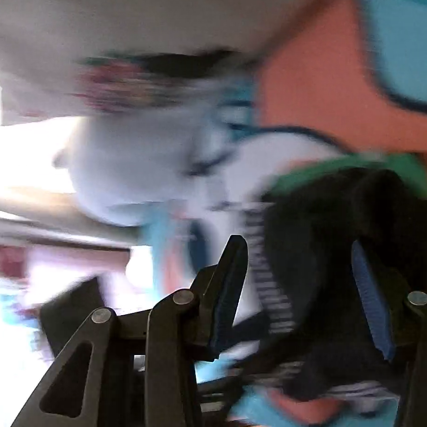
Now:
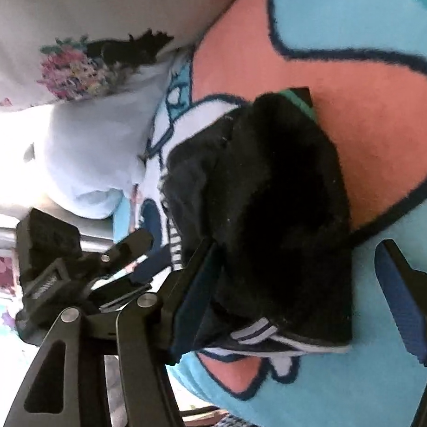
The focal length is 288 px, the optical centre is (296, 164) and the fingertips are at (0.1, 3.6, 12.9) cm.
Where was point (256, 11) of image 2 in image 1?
[348, 40]
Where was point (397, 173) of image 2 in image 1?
out of view
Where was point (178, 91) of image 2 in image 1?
[240, 110]
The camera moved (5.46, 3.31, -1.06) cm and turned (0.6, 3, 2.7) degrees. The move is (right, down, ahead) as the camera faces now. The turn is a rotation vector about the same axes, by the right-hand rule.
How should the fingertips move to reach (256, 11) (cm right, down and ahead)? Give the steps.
Match in image 1: (348, 40)
Lens distortion: too large to triangulate
Estimated depth ≈ 21.3 cm
Right of the camera ≈ -3.3 cm
Down from the camera ≈ -12.7 cm
From the fingertips = (right, down, depth) - fingertips = (-3.3, -12.7, 21.3) - (0.1, 3.6, 12.9) = (-3.4, -16.3, 8.4) cm
Between the fingers? no
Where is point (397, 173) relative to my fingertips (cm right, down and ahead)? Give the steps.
Match in image 1: out of view, so can't triangulate
Estimated depth ≈ 12.1 cm
Right of the camera ≈ 4.5 cm
Down from the camera ≈ 0.4 cm
From the fingertips = (right, down, depth) - fingertips = (4.5, 0.4, 12.1) - (0.1, 3.6, 12.9) = (4.4, -3.2, -0.8) cm
Between the fingers? no
